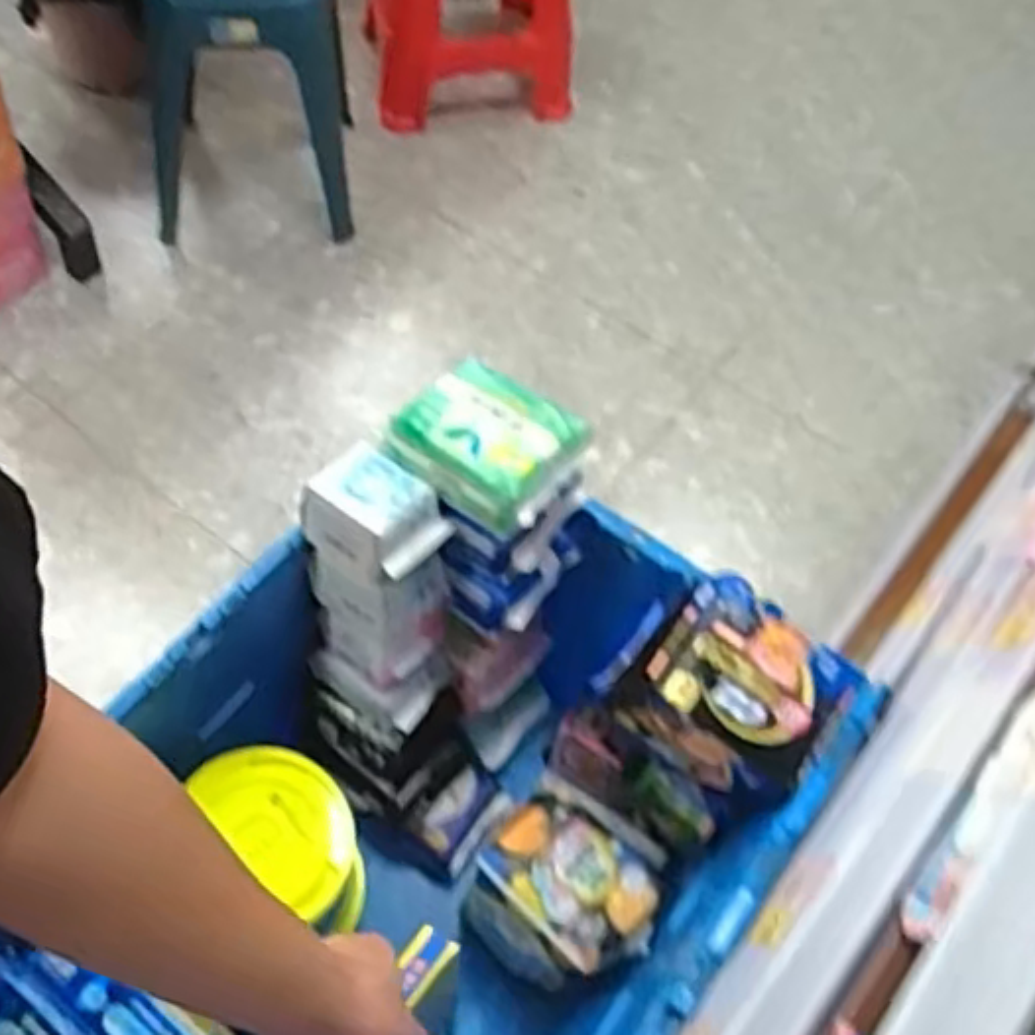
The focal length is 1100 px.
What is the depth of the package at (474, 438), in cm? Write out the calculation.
Opposite edges: (410, 398), (544, 505)
Real span ≈ 12.5 cm
Span in pixels = √((544 - 410)² + (505 - 398)²) = 171 px
Distance = focal length × real span / span in pixels = 1100 × 12.5 / 171 = 80.4 cm
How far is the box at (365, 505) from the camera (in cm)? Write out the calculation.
Opposite edges: (331, 460), (416, 568)
Real span ≈ 10.1 cm
Span in pixels = √((416 - 331)² + (568 - 460)²) = 137 px
Distance = focal length × real span / span in pixels = 1100 × 10.1 / 137 = 81.1 cm
